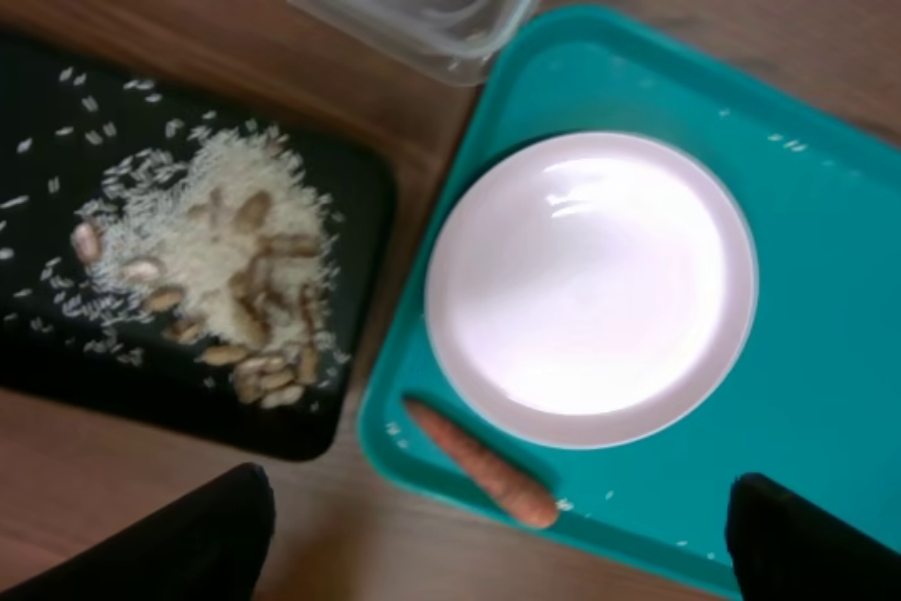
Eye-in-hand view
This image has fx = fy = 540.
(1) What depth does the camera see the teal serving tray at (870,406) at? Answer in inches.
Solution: The teal serving tray at (870,406) sits about 14 inches away.
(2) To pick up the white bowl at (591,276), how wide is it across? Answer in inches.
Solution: I'd estimate 7 inches.
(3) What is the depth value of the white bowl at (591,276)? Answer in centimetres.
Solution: I'd estimate 32 centimetres.
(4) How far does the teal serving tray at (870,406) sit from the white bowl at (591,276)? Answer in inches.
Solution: About 8 inches, straight-line.
